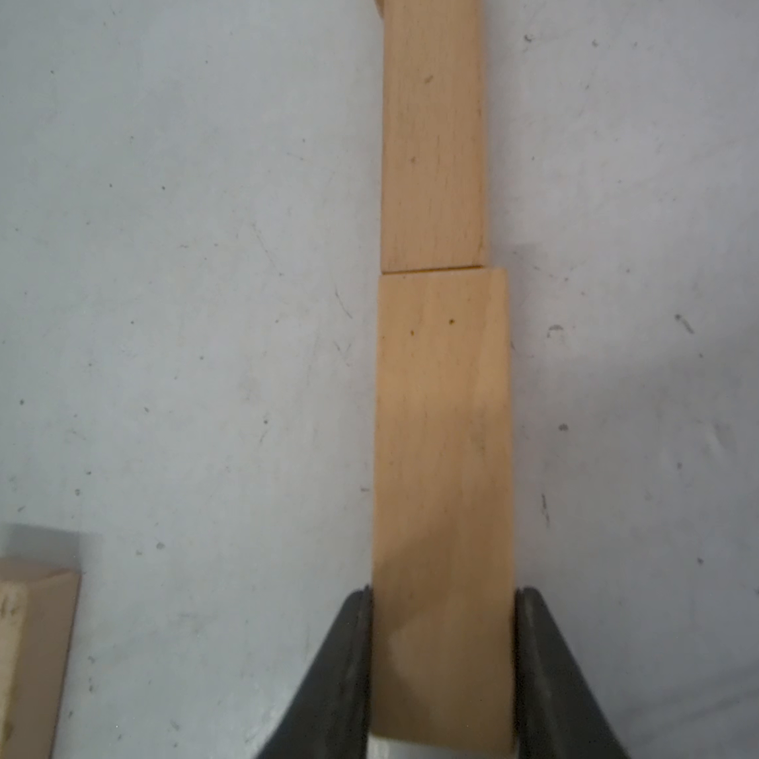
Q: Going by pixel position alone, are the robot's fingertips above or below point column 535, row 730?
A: above
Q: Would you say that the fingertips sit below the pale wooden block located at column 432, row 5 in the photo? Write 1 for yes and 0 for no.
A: 1
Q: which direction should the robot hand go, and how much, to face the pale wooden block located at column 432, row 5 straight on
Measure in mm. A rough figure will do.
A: left 4, up 111
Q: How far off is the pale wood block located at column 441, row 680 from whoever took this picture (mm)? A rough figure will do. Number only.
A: 83
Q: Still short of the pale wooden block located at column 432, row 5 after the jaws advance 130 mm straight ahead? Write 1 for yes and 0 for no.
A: 0
